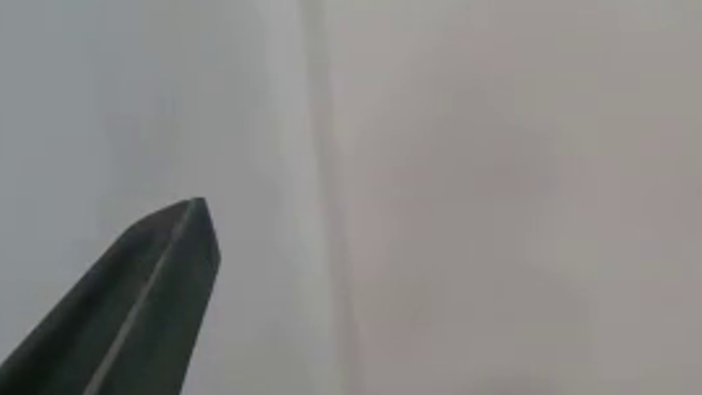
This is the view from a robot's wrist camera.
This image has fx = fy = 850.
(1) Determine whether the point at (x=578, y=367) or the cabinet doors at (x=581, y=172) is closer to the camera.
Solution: The cabinet doors at (x=581, y=172).
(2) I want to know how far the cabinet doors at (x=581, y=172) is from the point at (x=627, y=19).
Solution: Approx. 4.8 inches.
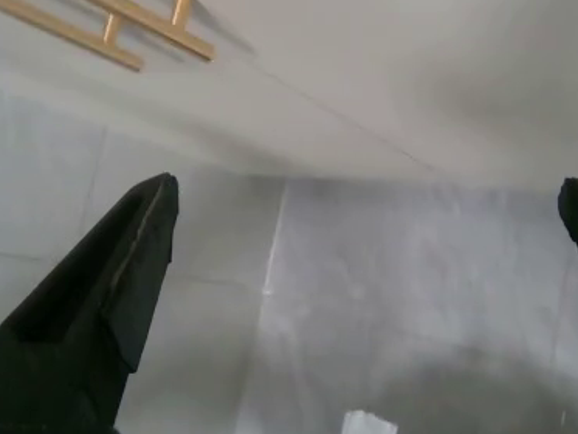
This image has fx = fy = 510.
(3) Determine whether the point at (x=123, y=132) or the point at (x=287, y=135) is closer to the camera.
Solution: The point at (x=287, y=135).
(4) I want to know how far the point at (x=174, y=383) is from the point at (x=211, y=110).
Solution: Approx. 21.5 inches.
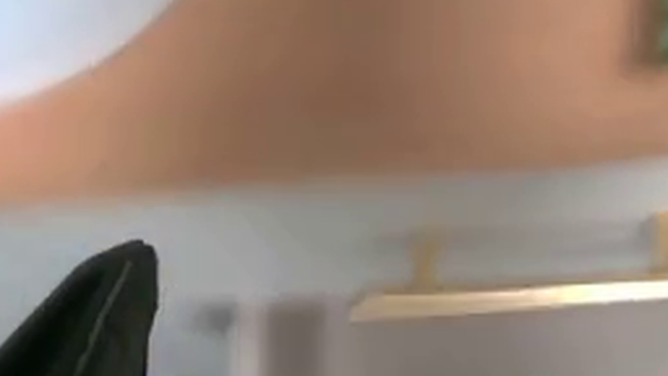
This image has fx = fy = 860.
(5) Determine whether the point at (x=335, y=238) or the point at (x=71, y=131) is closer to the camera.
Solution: The point at (x=71, y=131).
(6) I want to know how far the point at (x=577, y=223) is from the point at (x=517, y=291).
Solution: Approx. 1.8 inches.
